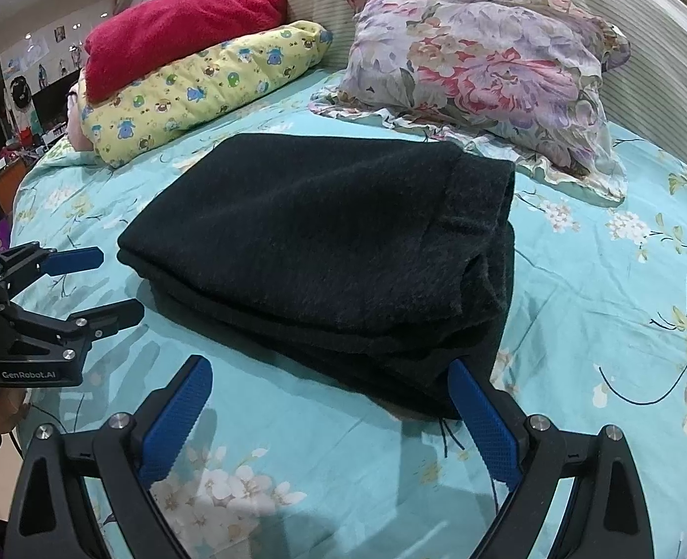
Q1. In this picture, how far from the camera is the spot at pixel (x=457, y=123)?
A1. The distance from the camera to the spot at pixel (x=457, y=123) is 319 mm.

Q2. checking depth order, the spot at pixel (x=212, y=440) or the spot at pixel (x=156, y=155) nearer the camera?
A2. Looking at the spot at pixel (x=212, y=440) and the spot at pixel (x=156, y=155), what sits nearer the lens is the spot at pixel (x=212, y=440).

Q3. With the spot at pixel (x=449, y=507) as zero, what's the depth of the spot at pixel (x=337, y=386)?
A3. From the camera, the spot at pixel (x=337, y=386) is more distant than the spot at pixel (x=449, y=507) by 47 mm.

Q4. Taking 81 mm as the threshold, is the spot at pixel (x=295, y=368) beyond it from the camera? Reply YES or NO.
A4. YES

